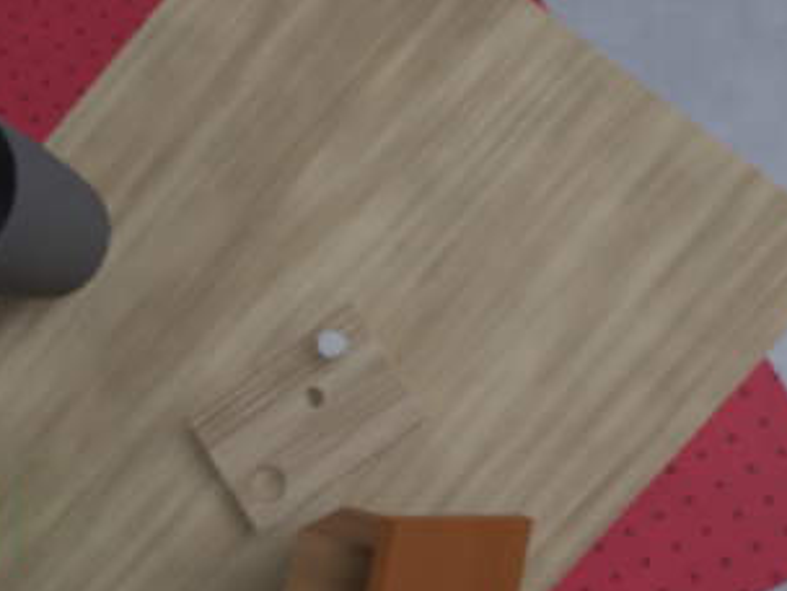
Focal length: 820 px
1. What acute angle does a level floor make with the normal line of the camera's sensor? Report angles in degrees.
78
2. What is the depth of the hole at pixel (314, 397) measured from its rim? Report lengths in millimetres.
7
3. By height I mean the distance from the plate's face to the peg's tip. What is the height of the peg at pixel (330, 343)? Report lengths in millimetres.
9
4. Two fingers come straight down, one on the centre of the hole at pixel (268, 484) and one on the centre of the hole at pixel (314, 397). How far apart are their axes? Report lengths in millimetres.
47
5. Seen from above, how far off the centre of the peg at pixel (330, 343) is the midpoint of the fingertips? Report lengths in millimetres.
102
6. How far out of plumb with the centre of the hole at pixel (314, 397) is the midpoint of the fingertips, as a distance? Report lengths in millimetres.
91
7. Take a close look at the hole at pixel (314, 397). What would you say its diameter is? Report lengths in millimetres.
9
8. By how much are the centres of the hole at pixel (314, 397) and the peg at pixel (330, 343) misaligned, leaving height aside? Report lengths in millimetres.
26
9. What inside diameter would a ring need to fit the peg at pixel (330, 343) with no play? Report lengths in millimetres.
12
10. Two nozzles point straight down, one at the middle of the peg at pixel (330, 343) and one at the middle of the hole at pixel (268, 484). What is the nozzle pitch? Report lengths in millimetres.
73
